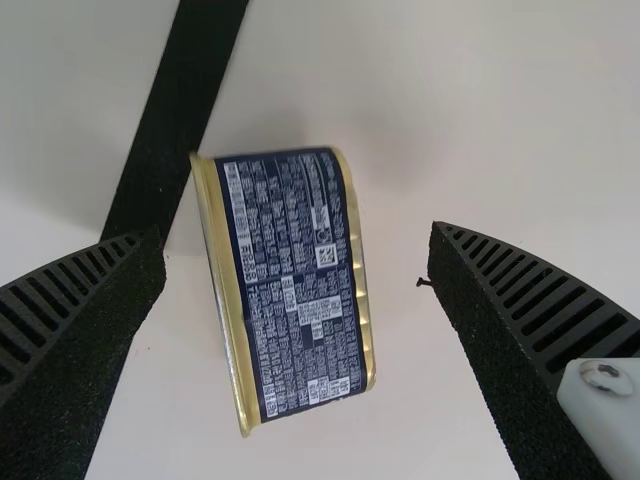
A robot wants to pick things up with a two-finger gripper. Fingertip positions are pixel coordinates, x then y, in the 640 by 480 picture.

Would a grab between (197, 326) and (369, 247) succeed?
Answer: Yes

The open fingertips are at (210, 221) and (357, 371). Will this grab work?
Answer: No

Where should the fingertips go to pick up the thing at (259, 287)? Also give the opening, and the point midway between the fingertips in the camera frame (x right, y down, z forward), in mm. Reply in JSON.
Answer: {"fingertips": [[190, 288], [372, 254]], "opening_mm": 71, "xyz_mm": [-14, 12, 151]}

